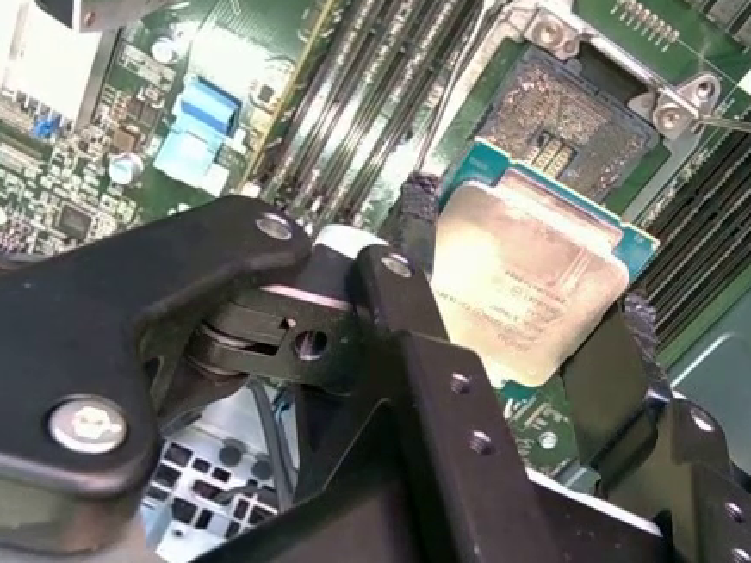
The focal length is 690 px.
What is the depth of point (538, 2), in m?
0.20
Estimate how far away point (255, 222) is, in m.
0.10
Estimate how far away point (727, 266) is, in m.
0.24
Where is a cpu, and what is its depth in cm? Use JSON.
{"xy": [515, 269], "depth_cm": 14.2}
